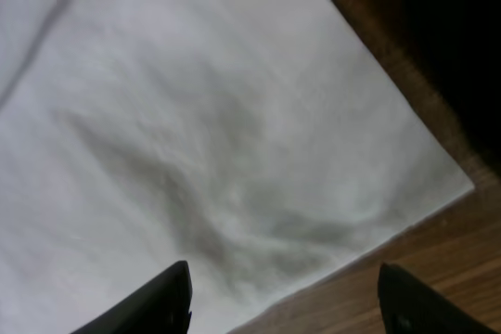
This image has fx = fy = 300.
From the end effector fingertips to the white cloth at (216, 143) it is 2.1 in.
